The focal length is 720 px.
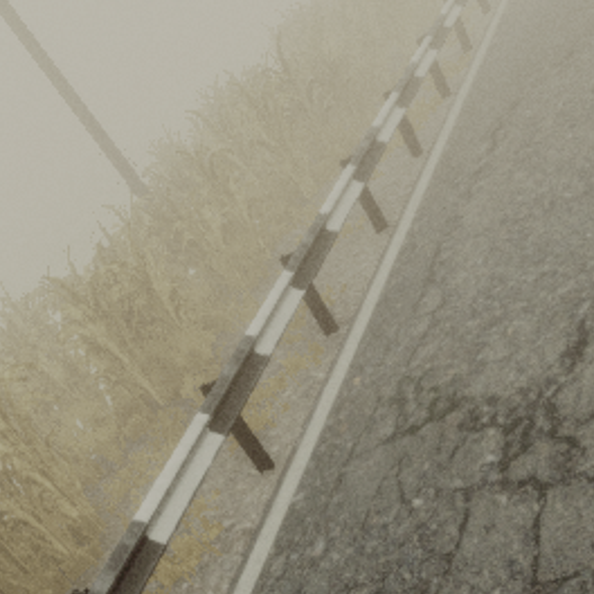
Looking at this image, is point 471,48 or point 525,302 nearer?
point 525,302

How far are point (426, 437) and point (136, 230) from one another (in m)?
7.87

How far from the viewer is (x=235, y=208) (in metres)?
10.2

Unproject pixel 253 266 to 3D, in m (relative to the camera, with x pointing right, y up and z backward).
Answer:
(-0.62, 0.33, -9.76)

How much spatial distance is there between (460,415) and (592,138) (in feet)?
11.7

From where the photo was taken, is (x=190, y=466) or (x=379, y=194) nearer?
(x=190, y=466)

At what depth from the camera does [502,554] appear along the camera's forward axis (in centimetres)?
355

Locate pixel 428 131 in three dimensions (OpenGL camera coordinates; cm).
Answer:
(168, 211, -1117)

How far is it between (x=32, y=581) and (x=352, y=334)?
357cm

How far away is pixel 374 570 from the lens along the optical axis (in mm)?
3890

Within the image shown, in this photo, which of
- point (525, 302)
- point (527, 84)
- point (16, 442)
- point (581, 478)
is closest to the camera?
point (581, 478)

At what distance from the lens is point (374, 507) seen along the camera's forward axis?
14.4 ft

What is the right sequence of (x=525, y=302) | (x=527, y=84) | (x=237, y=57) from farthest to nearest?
(x=237, y=57) → (x=527, y=84) → (x=525, y=302)

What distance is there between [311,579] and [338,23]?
14.0 metres

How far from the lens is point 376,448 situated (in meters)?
4.92

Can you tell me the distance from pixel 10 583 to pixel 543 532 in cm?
429

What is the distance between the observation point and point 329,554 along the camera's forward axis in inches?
166

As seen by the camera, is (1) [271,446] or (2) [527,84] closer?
(1) [271,446]

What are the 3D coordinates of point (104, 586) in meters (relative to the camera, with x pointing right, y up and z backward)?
(-1.05, -1.59, -3.66)

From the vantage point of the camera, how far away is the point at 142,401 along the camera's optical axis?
803 cm

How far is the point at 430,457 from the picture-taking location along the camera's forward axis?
178 inches

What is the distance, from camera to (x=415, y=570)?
12.3ft
